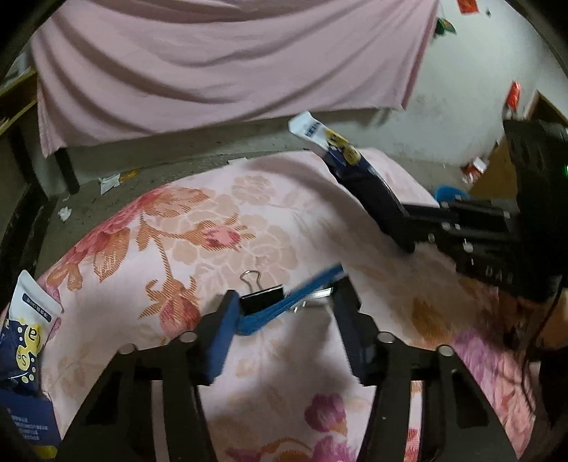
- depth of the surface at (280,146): 105 cm
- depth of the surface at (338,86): 77 cm
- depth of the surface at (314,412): 7 cm
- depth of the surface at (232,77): 62 cm
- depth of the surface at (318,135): 15 cm
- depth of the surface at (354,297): 10 cm
